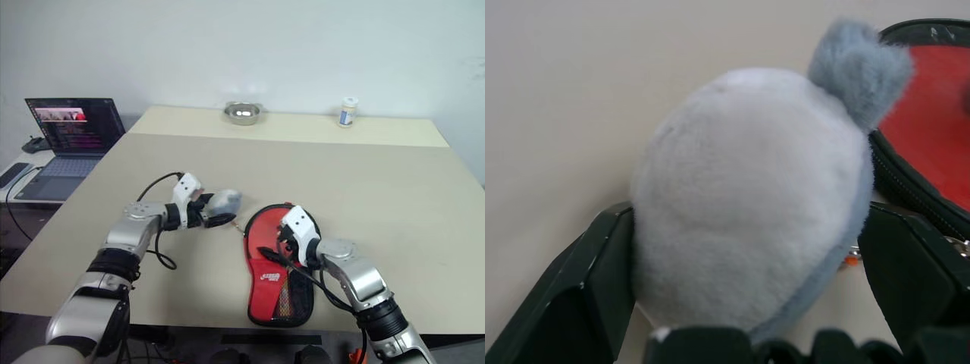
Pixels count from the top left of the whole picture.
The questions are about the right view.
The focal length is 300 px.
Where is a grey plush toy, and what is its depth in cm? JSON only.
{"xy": [749, 197], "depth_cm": 6.9}
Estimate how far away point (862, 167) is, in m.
0.076
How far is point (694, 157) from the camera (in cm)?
7.5
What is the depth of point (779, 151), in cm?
7.1
